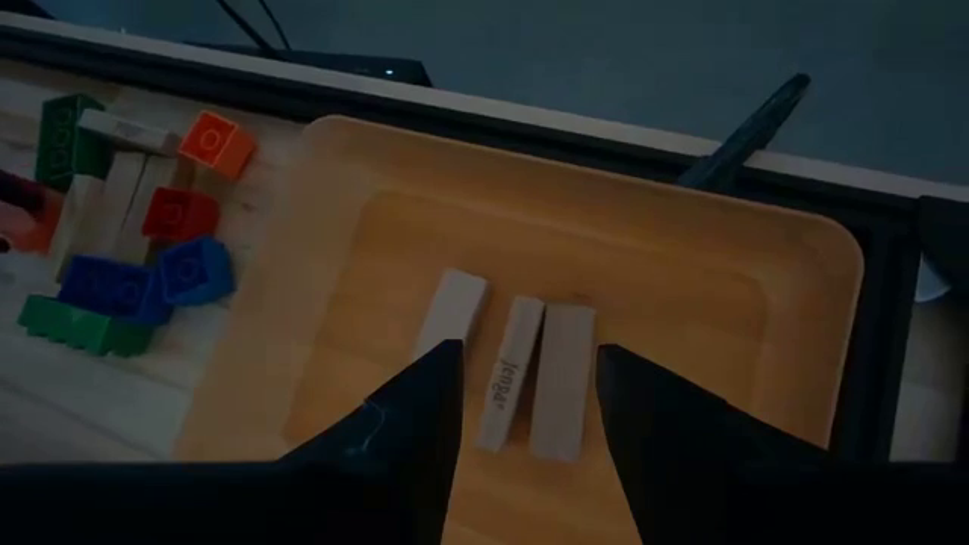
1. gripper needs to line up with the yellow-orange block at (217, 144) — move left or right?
left
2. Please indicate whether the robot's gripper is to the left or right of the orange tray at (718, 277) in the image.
left
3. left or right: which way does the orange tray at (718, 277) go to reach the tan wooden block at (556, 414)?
left
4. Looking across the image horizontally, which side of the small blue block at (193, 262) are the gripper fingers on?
right
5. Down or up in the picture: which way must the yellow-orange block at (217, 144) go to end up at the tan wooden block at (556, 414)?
down
